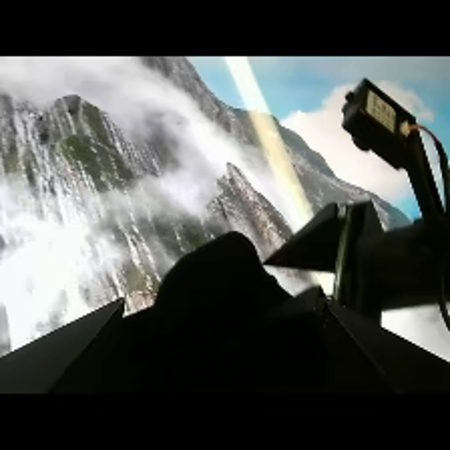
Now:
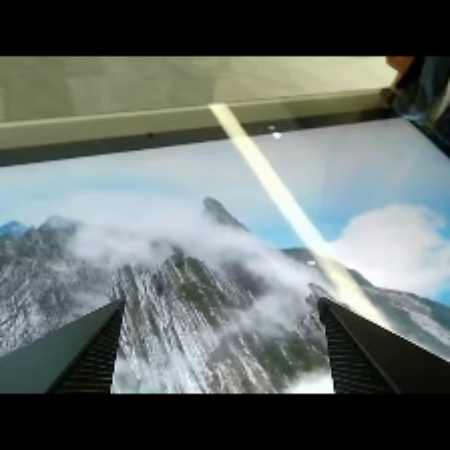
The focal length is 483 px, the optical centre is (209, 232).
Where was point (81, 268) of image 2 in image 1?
out of view
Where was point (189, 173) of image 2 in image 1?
out of view
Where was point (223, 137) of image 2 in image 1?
out of view
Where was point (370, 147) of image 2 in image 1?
out of view
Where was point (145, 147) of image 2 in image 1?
out of view
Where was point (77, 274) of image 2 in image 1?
out of view
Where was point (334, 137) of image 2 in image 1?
out of view
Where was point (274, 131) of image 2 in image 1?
out of view
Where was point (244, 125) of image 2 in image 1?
out of view
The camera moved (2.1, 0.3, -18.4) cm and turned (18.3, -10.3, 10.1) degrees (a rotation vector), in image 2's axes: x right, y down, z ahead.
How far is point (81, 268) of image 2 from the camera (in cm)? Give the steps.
Match in image 1: out of view, so can't triangulate
Depth by eye ≈ 69.0 cm
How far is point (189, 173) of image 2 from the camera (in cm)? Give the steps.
Match in image 1: out of view, so can't triangulate
Depth by eye ≈ 87.2 cm
